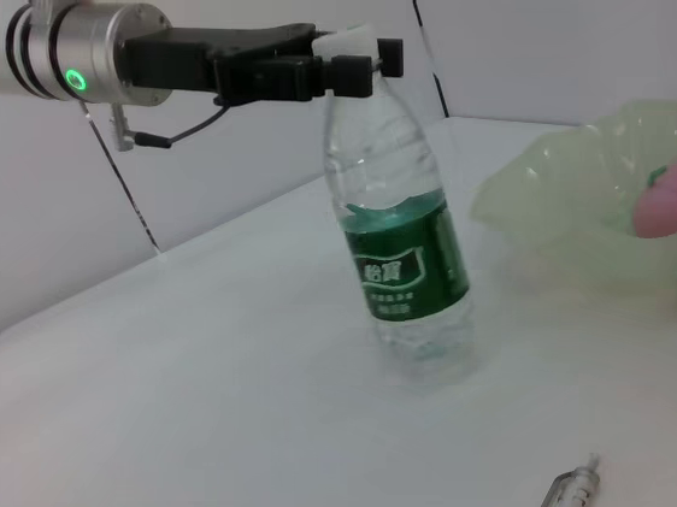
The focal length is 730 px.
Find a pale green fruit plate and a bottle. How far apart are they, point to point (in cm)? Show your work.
Pale green fruit plate: at (561, 201), depth ≈ 53.0 cm
Bottle: at (383, 177), depth ≈ 37.7 cm
Offset across the image ≈ 13.5 cm
Depth offset = 53.0 − 37.7 = 15.3 cm
Total distance = √(offset across the image² + depth offset²) = √(13.5² + 15.3²) = 20.4 cm
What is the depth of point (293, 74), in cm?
33.9
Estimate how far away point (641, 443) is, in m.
0.327
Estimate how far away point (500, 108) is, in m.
0.836
